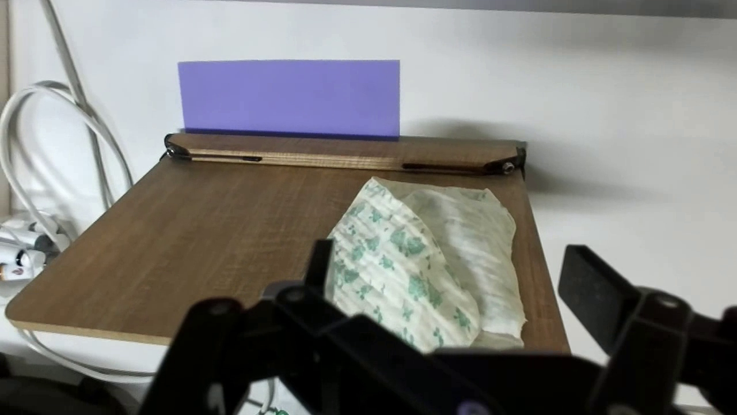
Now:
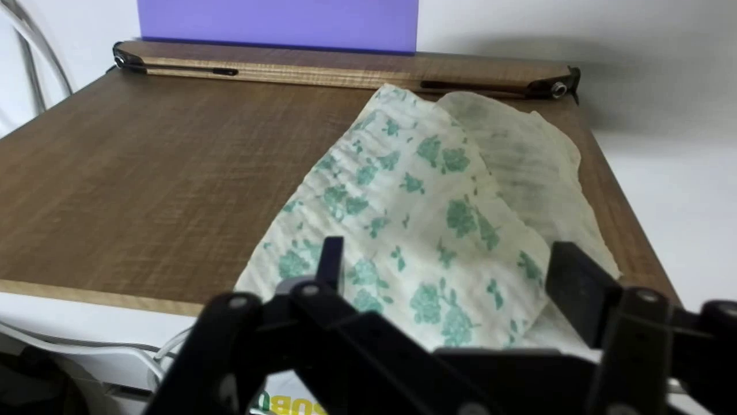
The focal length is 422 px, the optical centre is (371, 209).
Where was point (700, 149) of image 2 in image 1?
[629, 205]
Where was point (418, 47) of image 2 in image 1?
[401, 132]
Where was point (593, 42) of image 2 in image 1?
[536, 127]
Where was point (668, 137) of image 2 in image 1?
[602, 196]
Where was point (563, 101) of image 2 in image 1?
[513, 176]
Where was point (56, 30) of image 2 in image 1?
[118, 124]
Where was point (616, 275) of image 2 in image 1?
[523, 321]
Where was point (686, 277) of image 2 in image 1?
hidden
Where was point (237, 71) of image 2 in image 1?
[261, 158]
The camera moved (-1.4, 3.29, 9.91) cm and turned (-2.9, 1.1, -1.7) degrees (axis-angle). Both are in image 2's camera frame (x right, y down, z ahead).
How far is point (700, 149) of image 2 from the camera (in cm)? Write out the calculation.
Match in image 1: (629, 205)
Lens distortion: small
With the camera's turn undone = (629, 205) rotated by (2.9, -1.1, 1.7) degrees = (619, 191)
Shift in x = 619 - 700 = -81 px
Pixels from centre = 619 - 371 = 248 px
Depth = (focal length * move right - pixels from centre * move ahead) / shift = (422 * (-1.4) - 248 * 9.91) / (-81) = (-590.8 - 2457.68) / (-81) = -3048.48 / (-81) = 37.6 cm
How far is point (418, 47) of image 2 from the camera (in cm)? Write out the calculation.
Match in image 1: (401, 132)
Lens distortion: small
With the camera's turn undone = (401, 132) rotated by (2.9, -1.1, 1.7) degrees = (396, 111)
Shift in y = 111 - 47 = 64 px
Pixels from centre = 111 - 209 = -98 px
Depth = (focal length * move down - pixels from centre * move ahead) / shift = (422 * 3.29 - (-98) * 9.91) / 64 = (1388.38 - (-971.18)) / 64 = 2359.56 / 64 = 36.9 cm
